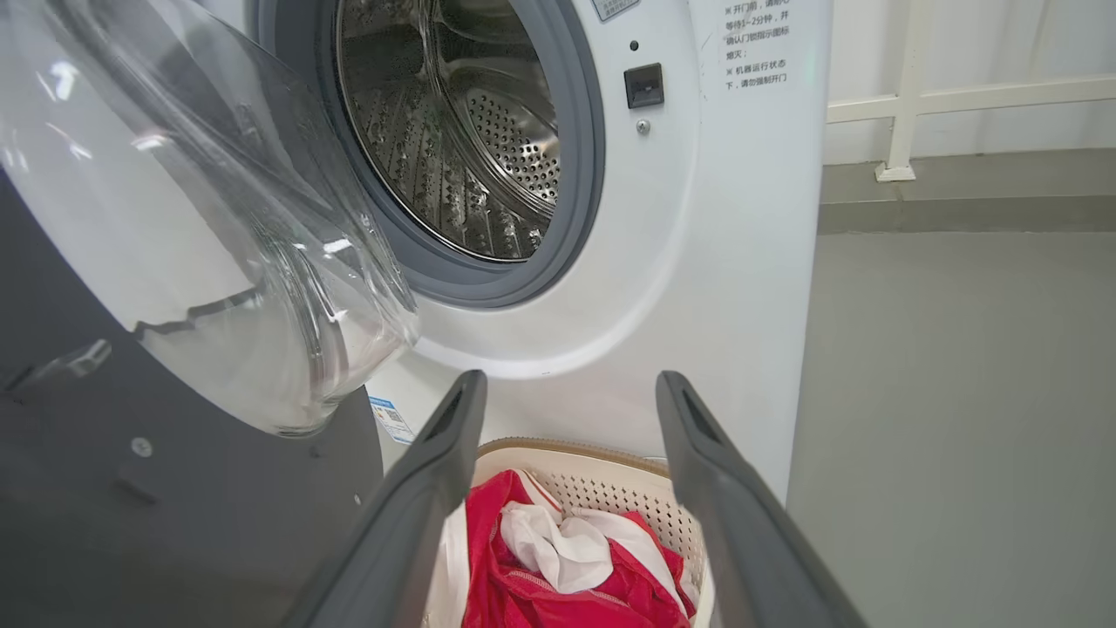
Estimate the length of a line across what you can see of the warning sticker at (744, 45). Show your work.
Real size ≈ 3.3 cm
Endpoints: (719, 46), (789, 45)
Apparent size = sqrt((789 - 719)^2 + (46 - 45)^2) = 70 px
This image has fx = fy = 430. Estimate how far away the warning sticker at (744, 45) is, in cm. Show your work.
Depth = focal length * real size / apparent size = 430 * 3.3 / 70 = 20.3 cm
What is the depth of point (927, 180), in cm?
88.5
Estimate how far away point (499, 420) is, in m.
0.544
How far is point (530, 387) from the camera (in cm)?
47.0
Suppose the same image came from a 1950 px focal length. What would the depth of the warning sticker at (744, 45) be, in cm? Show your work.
Depth = focal length * real size / apparent size = 1950 * 3.3 / 70 = 91.9 cm
